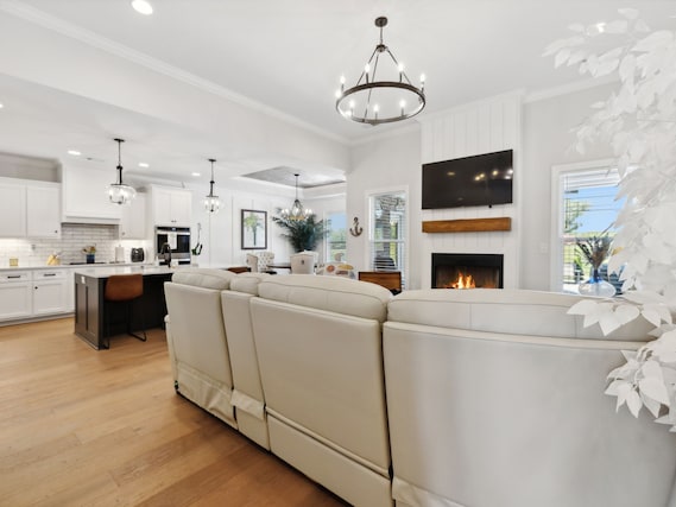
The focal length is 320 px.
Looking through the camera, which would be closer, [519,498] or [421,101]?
[519,498]

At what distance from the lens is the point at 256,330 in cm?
167

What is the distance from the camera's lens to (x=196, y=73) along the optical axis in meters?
3.35

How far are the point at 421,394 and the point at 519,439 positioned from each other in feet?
0.98

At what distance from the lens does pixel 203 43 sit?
2878 mm

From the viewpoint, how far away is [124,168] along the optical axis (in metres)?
5.72

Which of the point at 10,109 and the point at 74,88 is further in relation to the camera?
the point at 10,109

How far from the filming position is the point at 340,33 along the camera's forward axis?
9.29 ft

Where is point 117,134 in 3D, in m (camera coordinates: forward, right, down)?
(3.91, -2.76, -1.48)

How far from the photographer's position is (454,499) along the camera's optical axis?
1.13 metres

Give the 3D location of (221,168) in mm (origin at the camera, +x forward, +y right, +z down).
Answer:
(5898, -2167, -1579)

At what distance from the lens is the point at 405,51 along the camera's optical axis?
3.16 meters

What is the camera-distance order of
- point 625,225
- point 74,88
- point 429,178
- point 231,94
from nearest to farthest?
point 625,225
point 74,88
point 231,94
point 429,178

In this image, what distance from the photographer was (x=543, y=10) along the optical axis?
265cm

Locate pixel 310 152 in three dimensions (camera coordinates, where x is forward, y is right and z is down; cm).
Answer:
(510, -44, -159)

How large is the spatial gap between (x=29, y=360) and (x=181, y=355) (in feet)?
7.36

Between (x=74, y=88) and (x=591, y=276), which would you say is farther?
(x=591, y=276)

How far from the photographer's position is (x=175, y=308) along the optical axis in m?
2.31

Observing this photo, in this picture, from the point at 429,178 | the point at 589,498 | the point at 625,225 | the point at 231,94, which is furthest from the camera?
the point at 429,178

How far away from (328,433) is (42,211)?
6.34 m

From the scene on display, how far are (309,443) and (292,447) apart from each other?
0.48 ft

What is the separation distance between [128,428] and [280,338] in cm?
142

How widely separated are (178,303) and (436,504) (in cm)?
191
